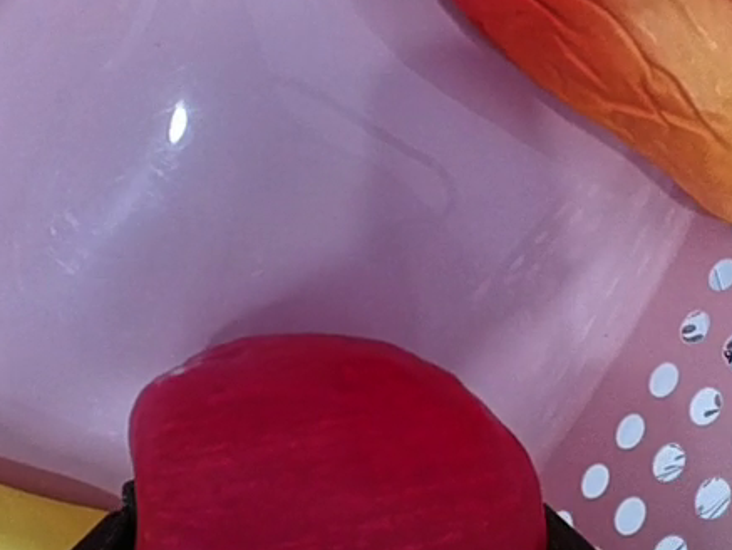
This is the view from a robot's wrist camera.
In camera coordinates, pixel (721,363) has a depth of 112 millimetres.
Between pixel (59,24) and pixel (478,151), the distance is 97 millimetres.
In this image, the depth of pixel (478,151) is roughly 125 millimetres.
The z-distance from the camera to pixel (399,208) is 124 millimetres.
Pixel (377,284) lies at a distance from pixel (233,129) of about 46 millimetres.
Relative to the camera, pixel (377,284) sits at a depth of 127 millimetres.
